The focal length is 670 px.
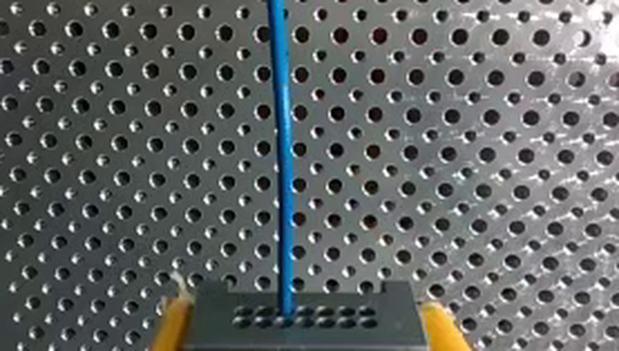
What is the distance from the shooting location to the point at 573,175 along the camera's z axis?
36.2cm

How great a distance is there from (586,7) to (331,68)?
128mm

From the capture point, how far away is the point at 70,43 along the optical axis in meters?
0.36

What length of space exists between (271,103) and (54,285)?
0.563ft

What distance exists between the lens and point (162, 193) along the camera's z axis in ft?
1.24

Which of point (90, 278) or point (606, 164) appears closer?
point (606, 164)

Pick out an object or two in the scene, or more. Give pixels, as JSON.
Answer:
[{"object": "connector", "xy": [305, 327]}]

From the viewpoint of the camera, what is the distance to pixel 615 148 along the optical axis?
0.36 meters

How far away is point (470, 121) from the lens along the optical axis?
14.13 inches

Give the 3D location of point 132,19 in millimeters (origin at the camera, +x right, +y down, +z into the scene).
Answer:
(-92, -81, 357)

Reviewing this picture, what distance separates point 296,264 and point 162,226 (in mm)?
80

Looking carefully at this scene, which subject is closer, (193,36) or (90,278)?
(193,36)

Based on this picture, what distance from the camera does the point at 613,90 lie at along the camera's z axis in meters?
0.35

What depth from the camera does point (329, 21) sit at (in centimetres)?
35.1

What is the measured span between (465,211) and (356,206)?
6.0 centimetres

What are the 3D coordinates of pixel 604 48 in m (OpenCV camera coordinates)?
(0.147, -0.063, 0.346)

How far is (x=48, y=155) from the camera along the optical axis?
37.7 centimetres
